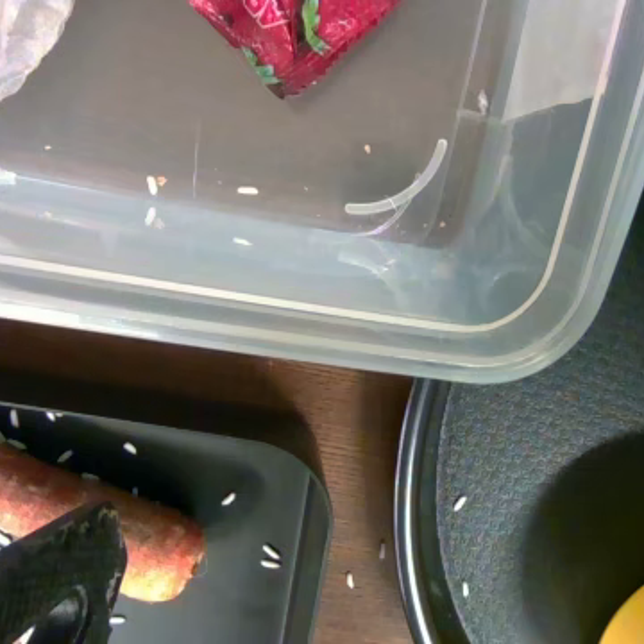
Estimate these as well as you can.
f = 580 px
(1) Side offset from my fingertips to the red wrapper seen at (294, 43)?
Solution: Left: 3.2 centimetres
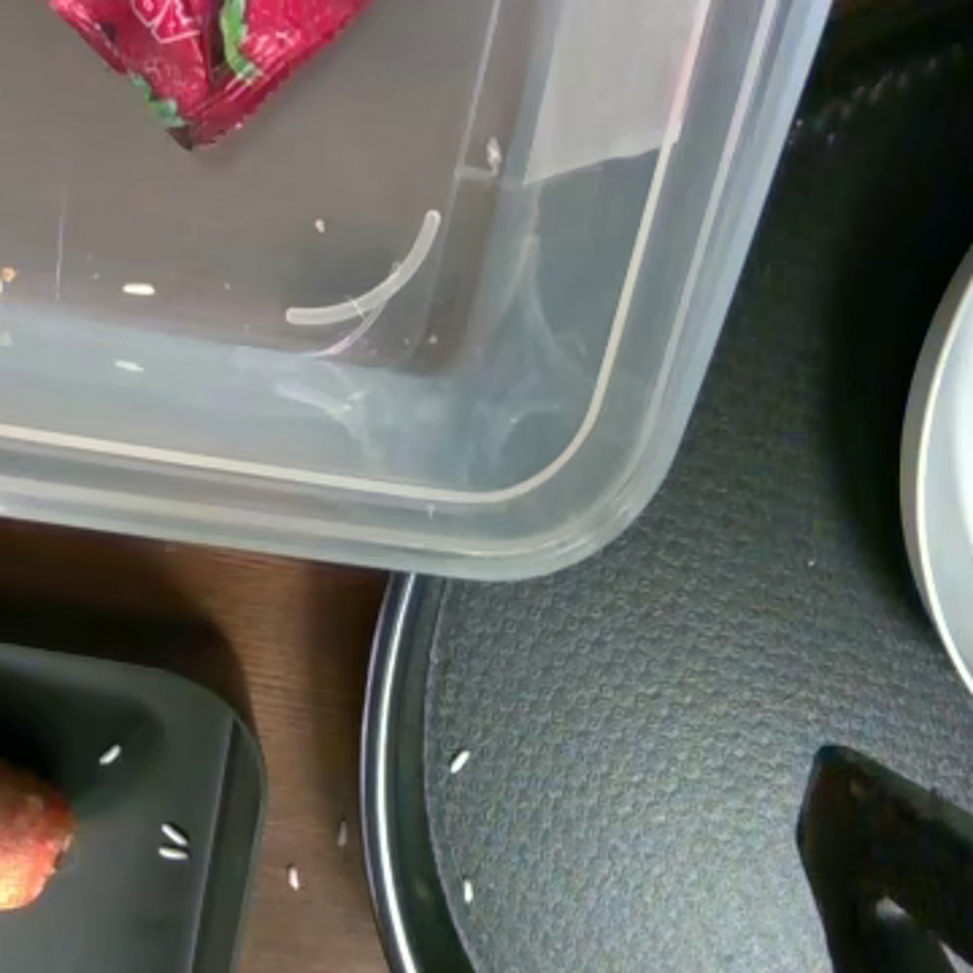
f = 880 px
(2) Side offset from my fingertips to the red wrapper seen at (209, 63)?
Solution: Left: 3.2 centimetres
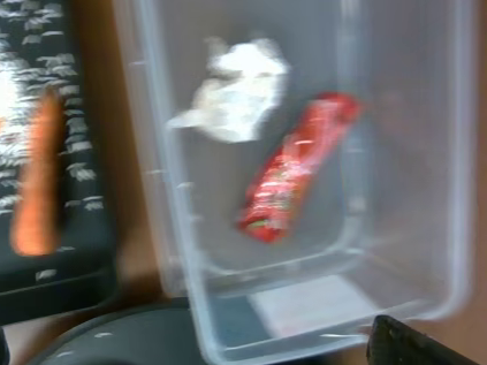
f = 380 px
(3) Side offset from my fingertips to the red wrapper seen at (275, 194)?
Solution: Right: 7.1 centimetres
